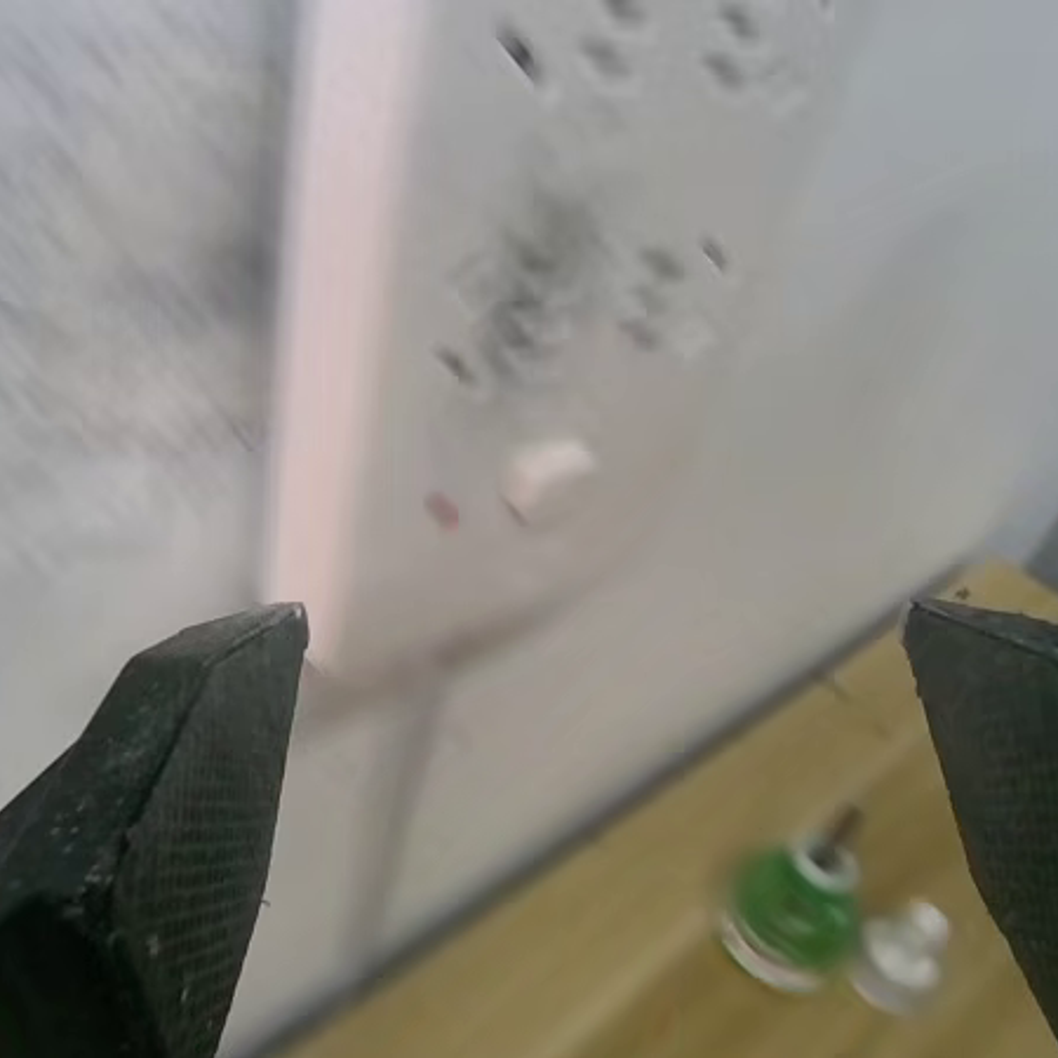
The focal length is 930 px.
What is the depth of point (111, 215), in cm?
11.7
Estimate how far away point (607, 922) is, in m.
0.34
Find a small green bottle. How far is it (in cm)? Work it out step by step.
Location: (786, 927)
Endpoints: (728, 897), (857, 899)
Apparent size = √((857 − 728)² + (899 − 897)²) = 129 px
Real size ≈ 4.7 cm
Depth = focal length × real size ÷ apparent size = 930 × 4.7 ÷ 129 = 33.9 cm
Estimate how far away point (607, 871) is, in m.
0.35
